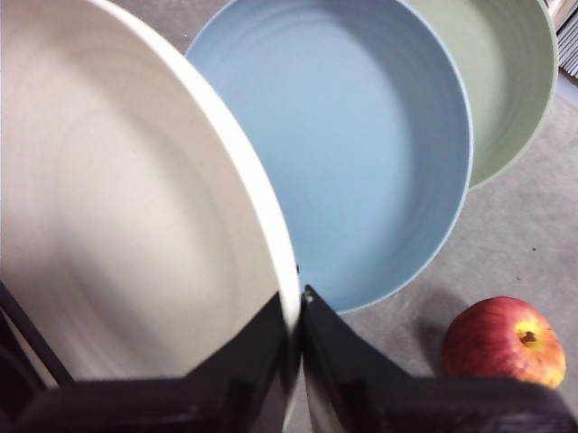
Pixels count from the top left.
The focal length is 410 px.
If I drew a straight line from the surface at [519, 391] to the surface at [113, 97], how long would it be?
Around 152 millimetres.

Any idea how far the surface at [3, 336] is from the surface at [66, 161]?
Around 109 millimetres.

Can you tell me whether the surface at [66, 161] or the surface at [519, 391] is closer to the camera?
The surface at [519, 391].

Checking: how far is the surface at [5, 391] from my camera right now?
Around 200 millimetres.

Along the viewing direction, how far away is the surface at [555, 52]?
Around 288 millimetres.

